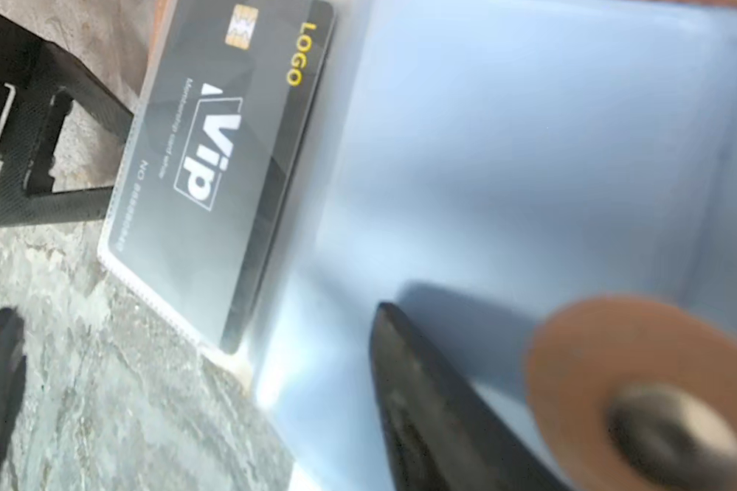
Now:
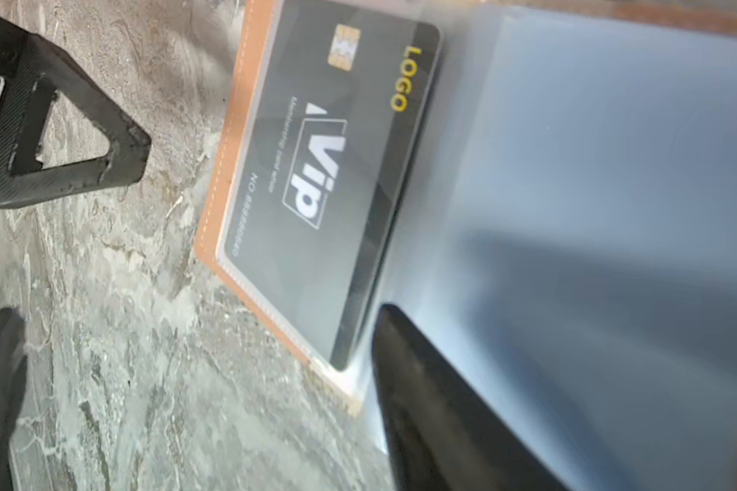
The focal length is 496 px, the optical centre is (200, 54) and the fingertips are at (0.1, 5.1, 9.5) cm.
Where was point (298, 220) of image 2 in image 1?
[190, 204]
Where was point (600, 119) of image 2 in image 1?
[460, 78]
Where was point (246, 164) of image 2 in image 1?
[136, 152]
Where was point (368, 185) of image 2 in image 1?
[262, 161]
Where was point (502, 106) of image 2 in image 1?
[379, 73]
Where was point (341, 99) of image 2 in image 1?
[238, 77]
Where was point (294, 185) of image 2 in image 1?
[187, 168]
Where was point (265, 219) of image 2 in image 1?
[155, 206]
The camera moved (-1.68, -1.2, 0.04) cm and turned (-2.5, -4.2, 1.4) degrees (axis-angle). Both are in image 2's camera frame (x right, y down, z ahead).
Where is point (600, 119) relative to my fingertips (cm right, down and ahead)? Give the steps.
Match in image 1: (460, 78)
Lens distortion: small
Without the rotation = (460, 78) rotated by (2.5, 4.2, -1.4) degrees = (508, 50)
Parallax in x = 508 - 600 = -92 px
Pixels from centre = 508 - 200 = 308 px
Depth = (focal length × move right - pixels from centre × move ahead) / parallax = (496 × (-1.68) - 308 × 0.04) / (-92) = (-833.28 - 12.32) / (-92) = -845.6 / (-92) = 9.2 cm
Right of the camera = (x - centre x) × depth / focal length = (600 - 200) × 9.2 / 496 = 7.4 cm
Down from the camera = (y - centre y) × depth / focal length = (119 - 54) × 9.2 / 496 = 1.2 cm
Offset = (right, down, depth) - fingertips = (7.4, 1.2, 9.2) - (0.1, 5.1, 9.5) = (7.3, -3.9, -0.3) cm
Is that point where the fingertips would close? no
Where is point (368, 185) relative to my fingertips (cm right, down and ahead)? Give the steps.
Match in image 1: (262, 161)
Lens distortion: small
Without the rotation = (262, 161) rotated by (2.5, 4.2, -1.4) degrees = (301, 138)
Parallax in x = 301 - 368 = -67 px
Pixels from centre = 301 - 200 = 101 px
Depth = (focal length × move right - pixels from centre × move ahead) / parallax = (496 × (-1.68) - 101 × 0.04) / (-67) = (-833.28 - 4.04) / (-67) = -837.32 / (-67) = 12.5 cm
Right of the camera ≈ 4.2 cm
Down from the camera ≈ 3.1 cm
Offset = (right, down, depth) - fingertips = (4.2, 3.1, 12.5) - (0.1, 5.1, 9.5) = (4.1, -2.0, 3.0) cm
Is that point where the fingertips would close? no
